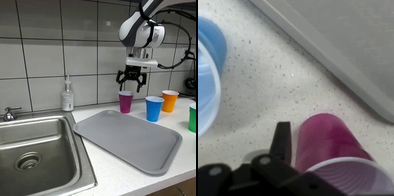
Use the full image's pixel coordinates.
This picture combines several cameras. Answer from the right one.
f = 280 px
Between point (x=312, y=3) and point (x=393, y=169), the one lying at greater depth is point (x=393, y=169).
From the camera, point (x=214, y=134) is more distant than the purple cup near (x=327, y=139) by 80 mm.
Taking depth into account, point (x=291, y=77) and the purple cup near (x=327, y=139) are 88 mm apart.
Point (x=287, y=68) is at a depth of 296 mm.
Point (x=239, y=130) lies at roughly 320 mm from the camera.
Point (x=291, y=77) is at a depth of 300 mm.
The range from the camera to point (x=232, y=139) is 324 mm.
